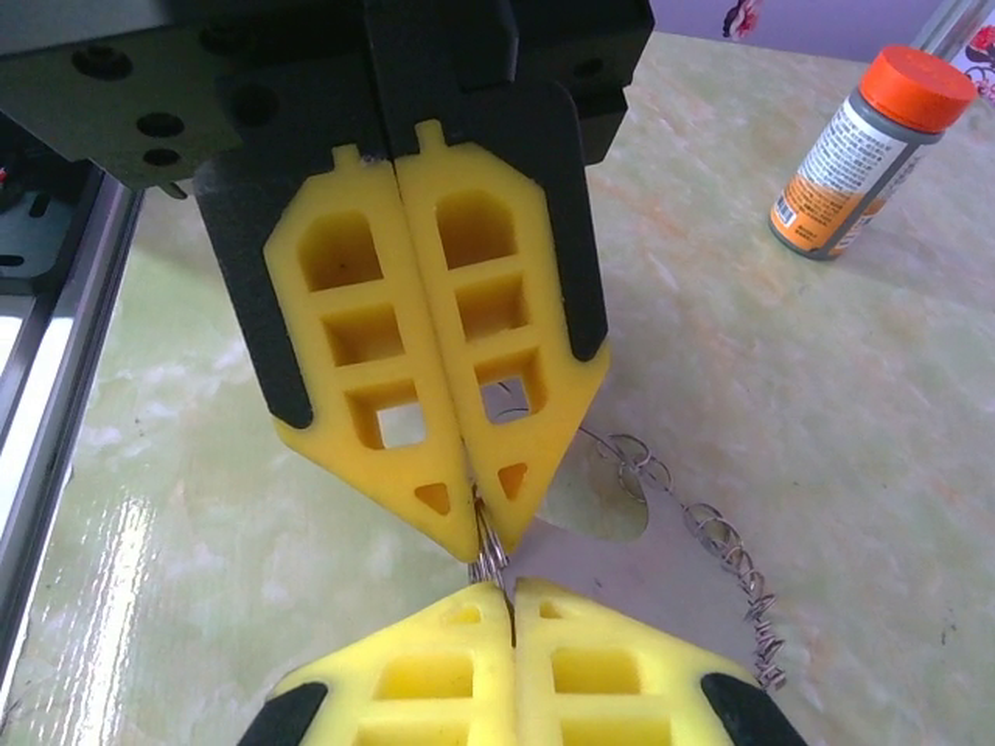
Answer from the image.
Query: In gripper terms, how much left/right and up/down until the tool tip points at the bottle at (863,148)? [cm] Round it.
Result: Right by 19 centimeters / up by 5 centimeters.
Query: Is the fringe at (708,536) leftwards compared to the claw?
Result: No.
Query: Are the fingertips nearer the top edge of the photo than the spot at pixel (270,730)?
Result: Yes.
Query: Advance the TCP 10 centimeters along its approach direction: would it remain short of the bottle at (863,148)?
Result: Yes.
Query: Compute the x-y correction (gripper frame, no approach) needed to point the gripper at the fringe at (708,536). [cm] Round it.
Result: Right by 8 centimeters / down by 9 centimeters.
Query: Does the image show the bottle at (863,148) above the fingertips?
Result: Yes.
